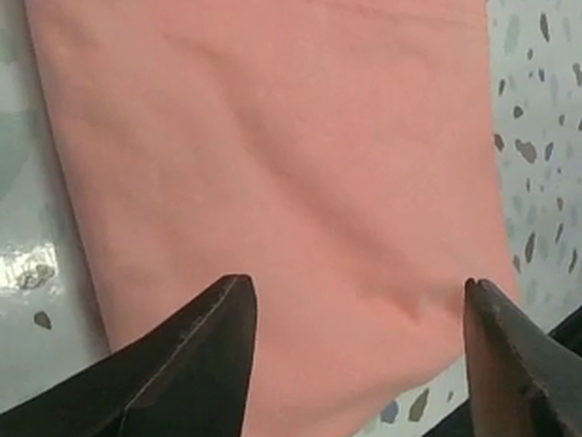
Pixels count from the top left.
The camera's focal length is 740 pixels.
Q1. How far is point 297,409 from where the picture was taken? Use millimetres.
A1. 266 millimetres

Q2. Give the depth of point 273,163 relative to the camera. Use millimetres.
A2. 254 millimetres

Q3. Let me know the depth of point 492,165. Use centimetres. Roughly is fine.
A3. 36 centimetres

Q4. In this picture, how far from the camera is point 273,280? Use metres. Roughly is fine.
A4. 0.26 metres

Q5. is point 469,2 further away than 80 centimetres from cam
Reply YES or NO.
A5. NO

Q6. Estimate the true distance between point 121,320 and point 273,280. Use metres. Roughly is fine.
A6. 0.06 metres

